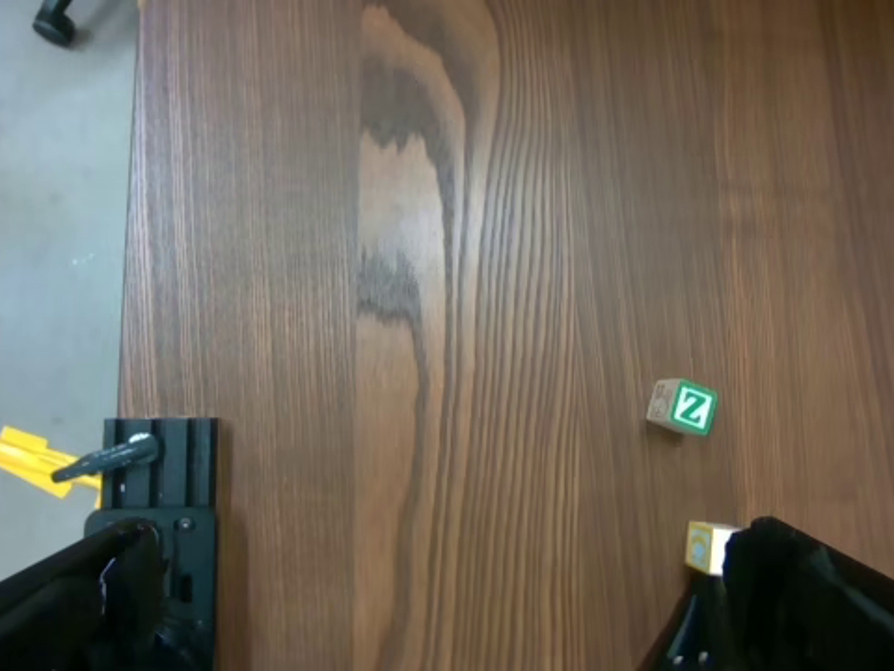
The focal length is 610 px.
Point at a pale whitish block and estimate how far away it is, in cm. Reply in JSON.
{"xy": [706, 539], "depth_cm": 40.6}
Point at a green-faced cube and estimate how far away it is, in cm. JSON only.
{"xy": [682, 407], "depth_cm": 39.8}
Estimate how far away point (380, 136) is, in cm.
41.6
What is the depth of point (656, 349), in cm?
43.3
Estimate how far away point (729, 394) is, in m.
0.44
